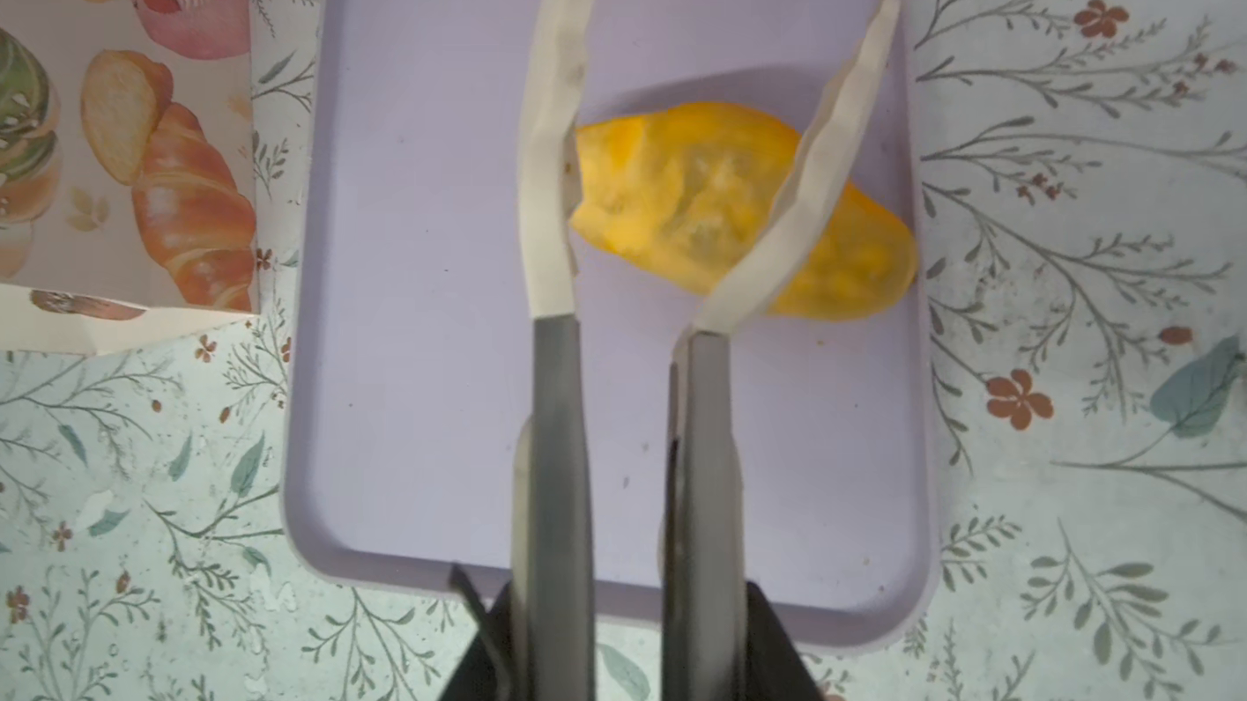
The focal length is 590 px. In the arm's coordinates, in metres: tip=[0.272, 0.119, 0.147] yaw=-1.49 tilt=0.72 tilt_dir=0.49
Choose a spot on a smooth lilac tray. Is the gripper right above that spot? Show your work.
Smooth lilac tray: pixel (417, 447)
Where the gripper would land: (627, 615)
Offset right in the image ≈ -0.144 m
Offset up in the image ≈ 0.012 m
Image right, in the arm's axes = (cos(yaw), sin(yaw)) = (cos(-1.49), sin(-1.49)) = (0.081, -0.997)
Image up, in the arm's axes = (-sin(yaw), cos(yaw)) = (0.997, 0.081)
Move = offset right × image right + offset up × image up = -0.144 × (0.081, -0.997) + 0.012 × (0.997, 0.081) = (0.000, 0.145) m
Goal = tip + move = (0.272, 0.119) + (0.000, 0.145) = (0.272, 0.264) m
Length of the move = √(0.000² + 0.145²) = 0.145 m
Lined up (within 0.02 m)? 0.145 ≥ 0.02, so no
